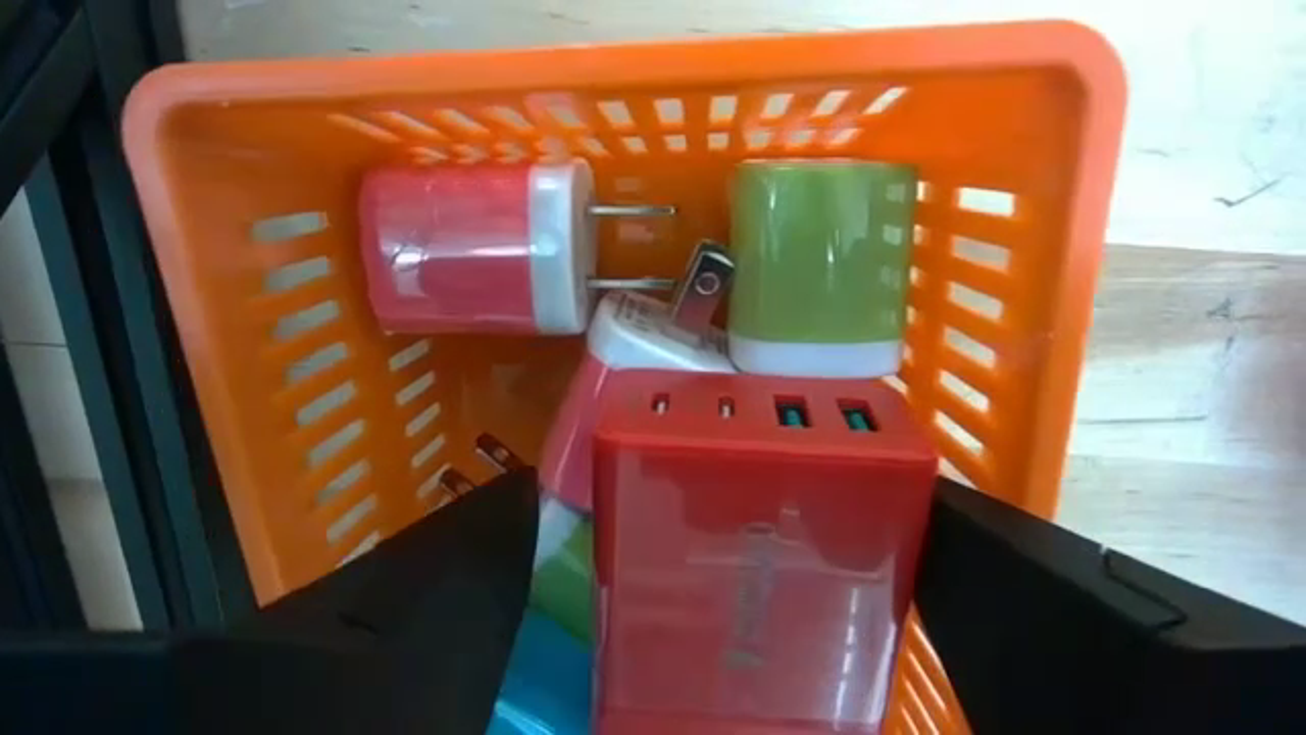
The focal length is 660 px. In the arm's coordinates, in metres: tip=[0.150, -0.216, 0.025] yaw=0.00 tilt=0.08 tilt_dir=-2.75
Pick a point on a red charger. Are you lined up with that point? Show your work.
Red charger: pixel (764, 472)
Spot straight below the gripper: (720, 488)
Error right in the image ≈ 0.005 m
Error up in the image ≈ 0.018 m
Image right, in the arm's axes = (cos(yaw), sin(yaw)) = (cos(0.00), sin(0.00)) = (1.000, 0.000)
Image up, in the arm's axes = (-sin(yaw), cos(yaw)) = (0.000, 1.000)
Move = error right · image right + error up · image up = 0.005 · (1.000, 0.000) + 0.018 · (0.000, 1.000) = (0.005, 0.018) m
New position = tip + move = (0.150, -0.216) + (0.005, 0.018) = (0.155, -0.198) m
Length of the move = √(0.005² + 0.018²) = 0.019 m
Lined up (within 0.02 m)? 0.019 < 0.02, so yes
